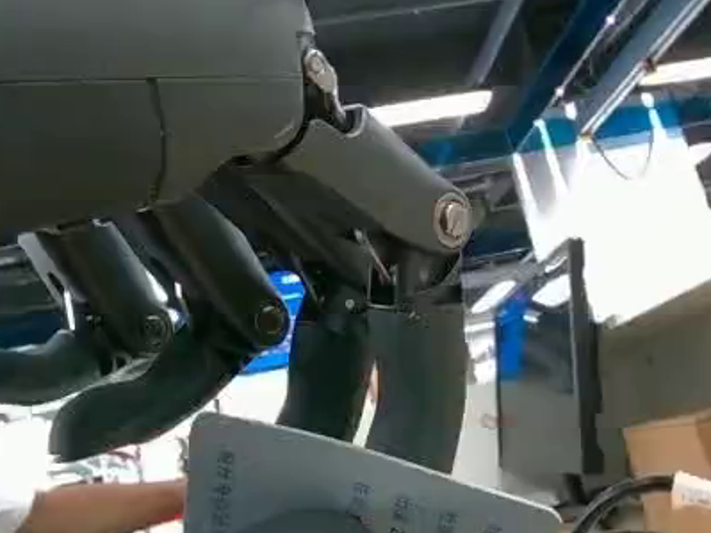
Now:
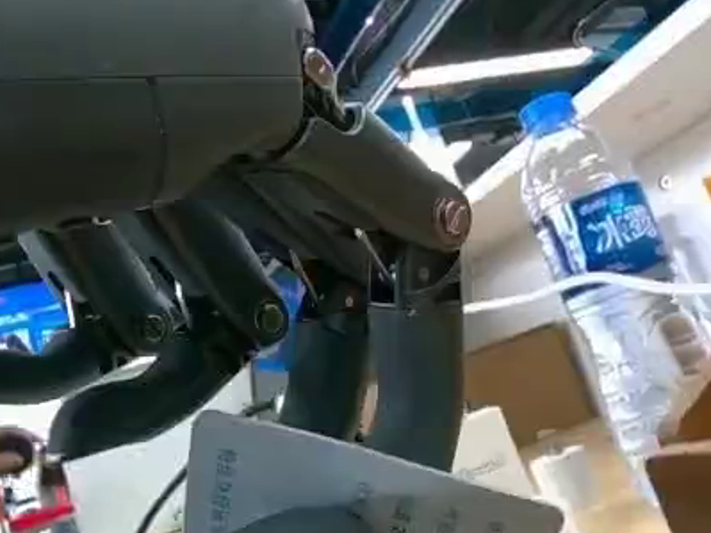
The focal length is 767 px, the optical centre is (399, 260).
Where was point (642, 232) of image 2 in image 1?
out of view
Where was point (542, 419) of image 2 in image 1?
out of view
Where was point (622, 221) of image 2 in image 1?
out of view
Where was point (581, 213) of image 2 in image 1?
out of view
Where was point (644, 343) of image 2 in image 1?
out of view
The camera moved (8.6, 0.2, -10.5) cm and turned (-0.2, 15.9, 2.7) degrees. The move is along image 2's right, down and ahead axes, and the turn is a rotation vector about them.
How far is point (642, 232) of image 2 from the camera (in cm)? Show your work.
Match in image 1: out of view, so can't triangulate
Estimated depth ≈ 40.3 cm
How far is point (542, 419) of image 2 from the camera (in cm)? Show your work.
Match in image 1: out of view, so can't triangulate
Estimated depth ≈ 85.7 cm
